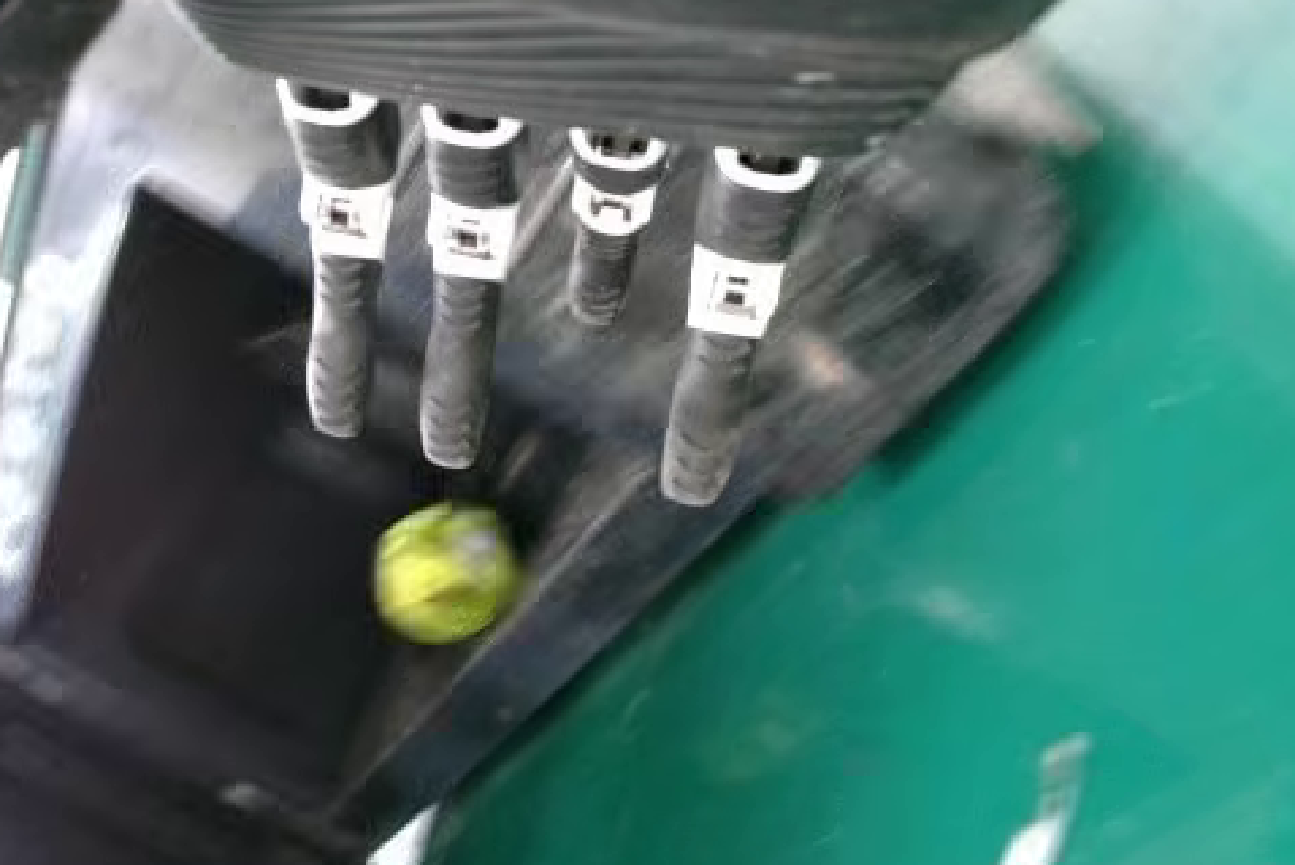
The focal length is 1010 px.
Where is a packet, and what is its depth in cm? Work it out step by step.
Position in the image: (448, 570)
Edge pixels: (419, 511), (467, 640)
Size in the image = sqrt((467 - 419)^2 + (640 - 511)^2) = 138 px
True size ≈ 5.8 cm
Distance from the camera = focal length * true size / size in the image = 1010 * 5.8 / 138 = 42.4 cm
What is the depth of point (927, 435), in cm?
25.8
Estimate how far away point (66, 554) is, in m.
0.444
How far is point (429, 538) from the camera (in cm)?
41.5
